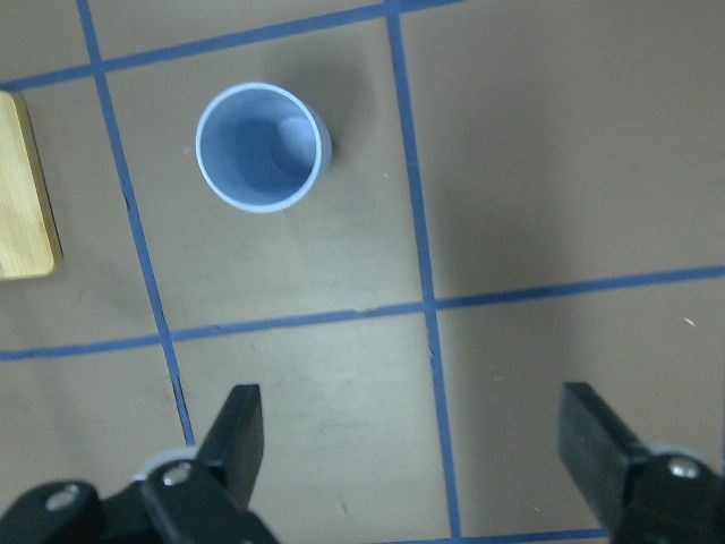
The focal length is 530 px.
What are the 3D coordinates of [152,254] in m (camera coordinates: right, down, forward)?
(-0.190, -0.014, 0.460)

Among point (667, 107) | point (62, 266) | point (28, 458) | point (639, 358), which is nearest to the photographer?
point (667, 107)

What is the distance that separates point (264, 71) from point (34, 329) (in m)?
0.319

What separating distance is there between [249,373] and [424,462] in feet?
0.583

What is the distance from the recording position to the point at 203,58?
16.41 inches

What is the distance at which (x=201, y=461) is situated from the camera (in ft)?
0.355

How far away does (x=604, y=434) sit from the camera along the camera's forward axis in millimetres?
117

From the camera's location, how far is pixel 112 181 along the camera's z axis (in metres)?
0.448

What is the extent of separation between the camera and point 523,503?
1.578 ft

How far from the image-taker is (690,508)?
0.293 ft

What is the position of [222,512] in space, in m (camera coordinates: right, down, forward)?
(-0.024, 0.039, 0.085)

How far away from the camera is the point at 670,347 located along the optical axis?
0.434 metres

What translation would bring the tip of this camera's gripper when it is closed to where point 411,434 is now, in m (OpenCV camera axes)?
(0.025, 0.109, 0.317)

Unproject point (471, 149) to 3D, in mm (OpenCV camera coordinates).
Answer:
(78, -94, 413)

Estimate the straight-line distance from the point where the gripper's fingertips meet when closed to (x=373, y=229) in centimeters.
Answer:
28.6

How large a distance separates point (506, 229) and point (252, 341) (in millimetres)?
239

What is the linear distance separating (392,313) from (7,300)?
13.95 inches

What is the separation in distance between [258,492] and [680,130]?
0.477 meters

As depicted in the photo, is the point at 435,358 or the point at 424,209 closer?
the point at 424,209

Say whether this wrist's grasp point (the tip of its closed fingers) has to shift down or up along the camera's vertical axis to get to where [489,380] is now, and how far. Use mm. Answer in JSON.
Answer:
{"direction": "down", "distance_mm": 56}

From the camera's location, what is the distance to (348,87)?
0.412m

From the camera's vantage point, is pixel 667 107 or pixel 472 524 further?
pixel 472 524

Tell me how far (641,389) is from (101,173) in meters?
0.491

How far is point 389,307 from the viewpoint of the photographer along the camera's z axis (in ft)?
1.477

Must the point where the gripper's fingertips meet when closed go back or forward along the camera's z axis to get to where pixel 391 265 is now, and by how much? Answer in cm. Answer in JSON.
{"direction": "forward", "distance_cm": 28.2}

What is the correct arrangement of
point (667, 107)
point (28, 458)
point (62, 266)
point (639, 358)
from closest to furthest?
point (667, 107) → point (639, 358) → point (62, 266) → point (28, 458)

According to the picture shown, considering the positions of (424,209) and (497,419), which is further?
(497,419)
